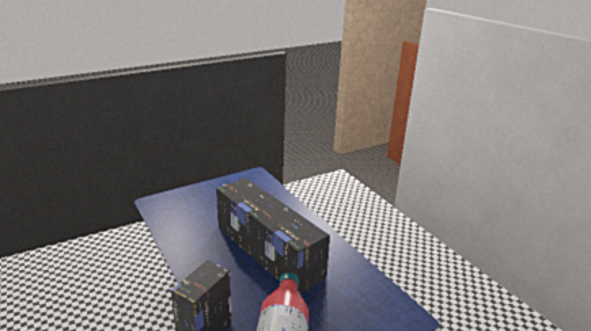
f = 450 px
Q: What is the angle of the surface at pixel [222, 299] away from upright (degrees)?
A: 0
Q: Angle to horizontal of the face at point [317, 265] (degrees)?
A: 90
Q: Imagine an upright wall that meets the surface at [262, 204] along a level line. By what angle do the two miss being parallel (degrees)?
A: 90
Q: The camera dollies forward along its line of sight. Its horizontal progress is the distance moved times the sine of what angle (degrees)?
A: 62
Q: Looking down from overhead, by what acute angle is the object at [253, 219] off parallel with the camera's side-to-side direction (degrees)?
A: 49
